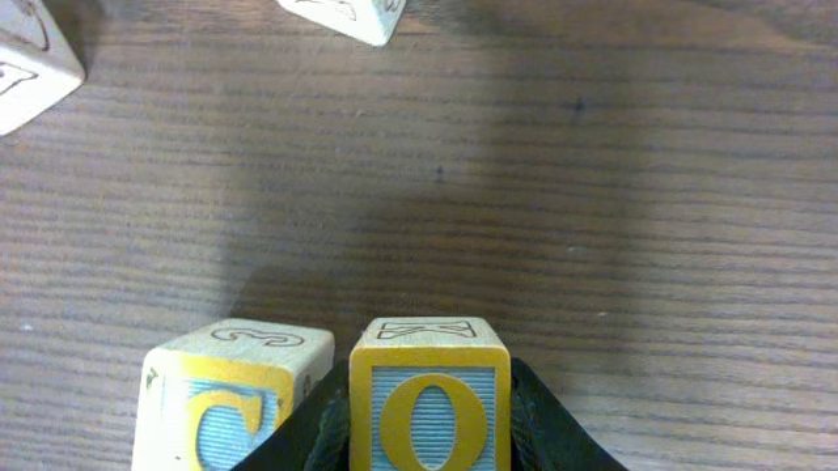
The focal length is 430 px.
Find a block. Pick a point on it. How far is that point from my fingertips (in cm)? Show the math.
Where the fingertips would meet: pixel (417, 386), depth ≈ 9.5 cm
Block: pixel (428, 361), depth ≈ 7.3 cm
Ahead = object depth - fingertip depth = 7.3 - 9.5 = -2.2 cm
Right of the fingertips ≈ 0.2 cm
Down from the fingertips ≈ -1.2 cm
Total distance = √(ahead² + right² + down²) = √((-2.2)² + 0.2² + (-1.2)²) = 2.5 cm
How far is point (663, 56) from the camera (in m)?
0.105
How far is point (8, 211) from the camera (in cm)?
11.3
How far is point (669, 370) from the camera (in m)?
0.106
